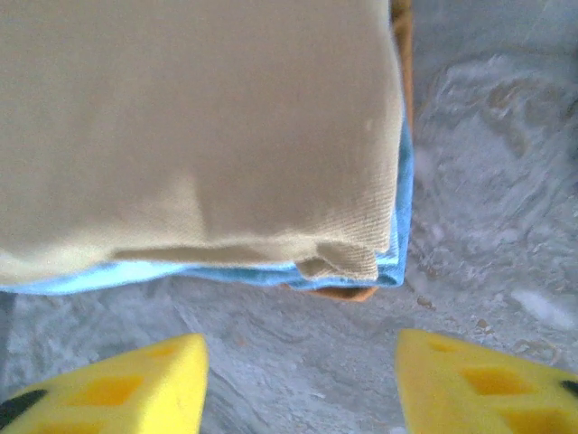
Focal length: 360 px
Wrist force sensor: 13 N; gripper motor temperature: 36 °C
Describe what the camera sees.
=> A stack of fabric layers lies on a grey, marbled surface, with a beige layer on top, light blue beneath it and a bit of orange-brown showing at the edge. Two yellow gripper fingers reach in from the bottom of the view, looking blurry.
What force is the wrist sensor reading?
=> 13 N
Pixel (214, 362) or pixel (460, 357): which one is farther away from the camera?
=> Pixel (214, 362)
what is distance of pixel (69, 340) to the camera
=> 31.0cm
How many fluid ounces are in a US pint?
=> There are 16 US fluid ounces in a US pint.
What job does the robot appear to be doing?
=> Handling or folding cloth
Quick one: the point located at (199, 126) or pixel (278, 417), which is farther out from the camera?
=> Pixel (278, 417)
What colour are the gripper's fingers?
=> Yellow
